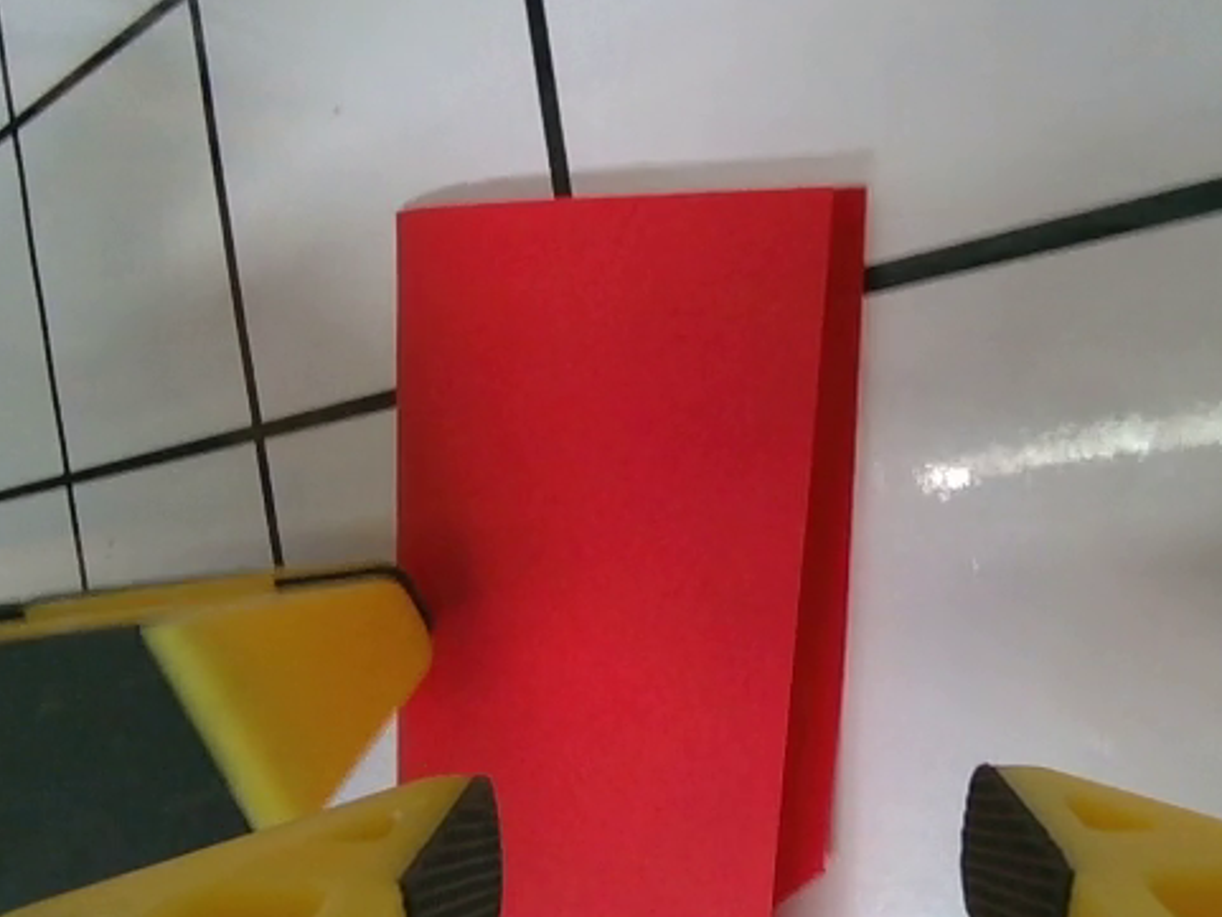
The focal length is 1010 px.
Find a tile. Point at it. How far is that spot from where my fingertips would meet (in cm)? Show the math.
Where the fingertips would meet: at (732, 823), depth ≈ 9.3 cm
Tile: at (120, 181), depth ≈ 24.6 cm
Ahead = object depth - fingertip depth = 24.6 - 9.3 = 15.3 cm
Right of the fingertips ≈ -14.8 cm
Down from the fingertips ≈ -10.1 cm
Distance = sqrt(ahead^2 + right^2 + down^2) = sqrt(15.3^2 + (-14.8)^2 + (-10.1)^2) = 23.6 cm
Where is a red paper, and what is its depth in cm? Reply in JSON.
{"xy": [628, 377], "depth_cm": 15.3}
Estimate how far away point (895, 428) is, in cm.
13.3
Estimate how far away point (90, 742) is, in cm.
12.3
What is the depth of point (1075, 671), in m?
0.122
